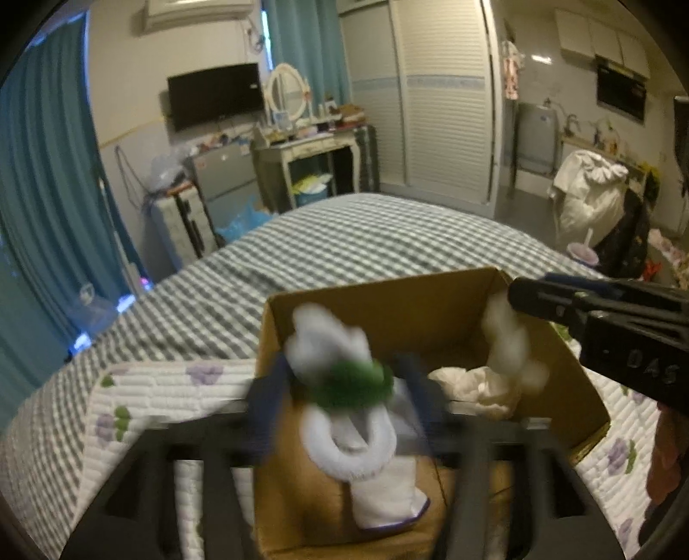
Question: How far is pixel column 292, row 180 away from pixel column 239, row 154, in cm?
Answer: 56.6 cm.

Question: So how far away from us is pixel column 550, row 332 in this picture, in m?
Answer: 0.160 m.

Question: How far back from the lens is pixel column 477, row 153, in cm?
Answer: 170.1 cm.

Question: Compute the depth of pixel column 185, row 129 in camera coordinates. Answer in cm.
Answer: 133.7 cm.

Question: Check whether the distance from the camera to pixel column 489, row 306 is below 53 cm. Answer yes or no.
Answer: Yes.

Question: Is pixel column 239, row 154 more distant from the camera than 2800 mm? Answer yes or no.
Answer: No.

